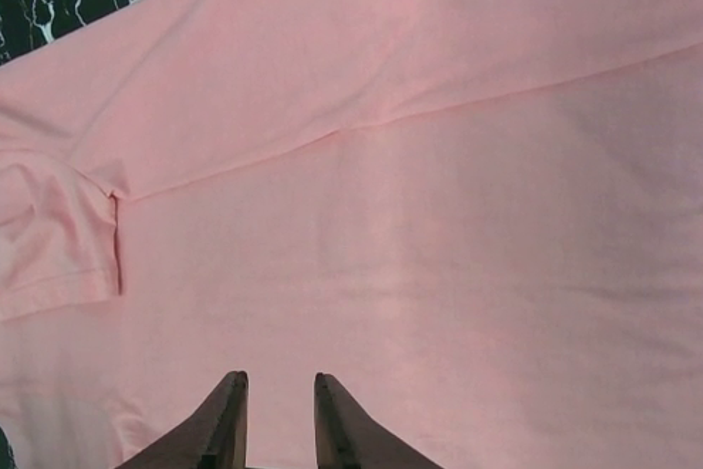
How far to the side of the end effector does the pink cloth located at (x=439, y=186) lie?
right by 8.2 centimeters
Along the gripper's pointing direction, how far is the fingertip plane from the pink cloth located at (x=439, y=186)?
around 15.3 centimeters
